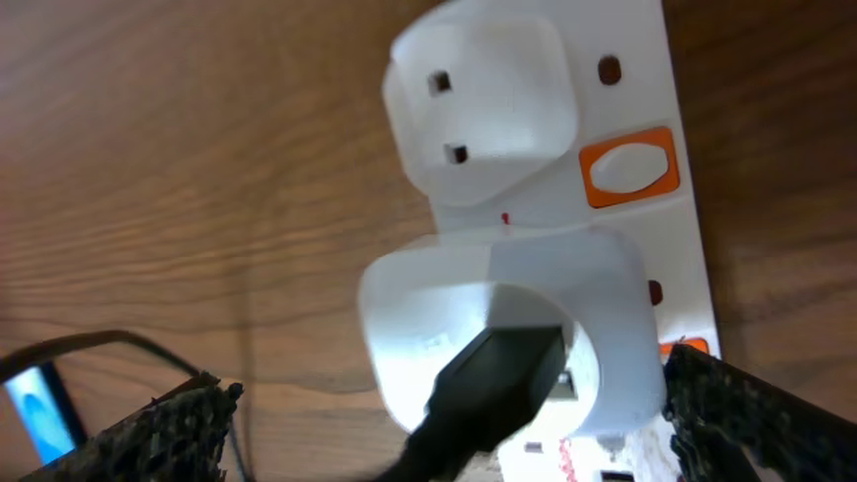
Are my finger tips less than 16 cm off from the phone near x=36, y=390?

no

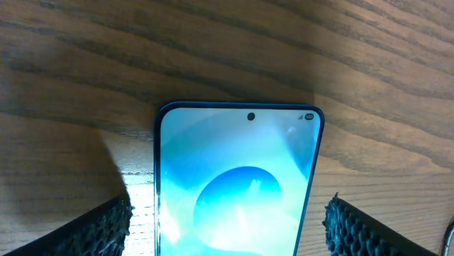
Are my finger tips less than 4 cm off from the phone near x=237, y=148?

yes

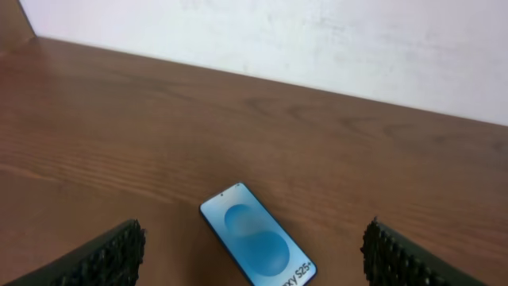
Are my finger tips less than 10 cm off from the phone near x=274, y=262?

no

